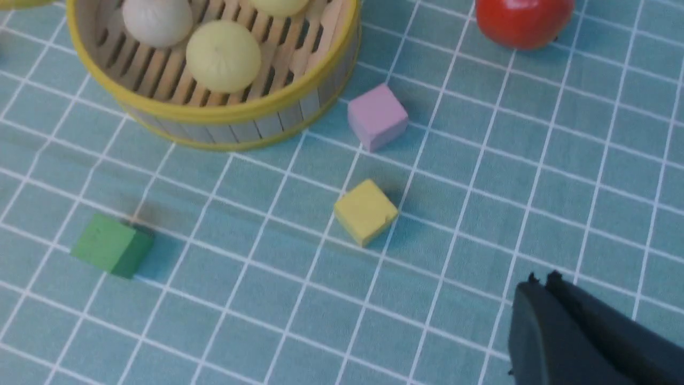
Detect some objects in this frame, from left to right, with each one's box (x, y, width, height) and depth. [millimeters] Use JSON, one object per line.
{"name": "round yellow basket", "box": [67, 0, 294, 151], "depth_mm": 404}
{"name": "green cube", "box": [71, 214, 82, 65], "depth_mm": 349}
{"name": "pale yellow ball", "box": [186, 20, 75, 73], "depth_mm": 365}
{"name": "yellow cube", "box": [334, 179, 64, 68], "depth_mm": 360}
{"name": "pink cube", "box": [348, 84, 60, 68], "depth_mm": 384}

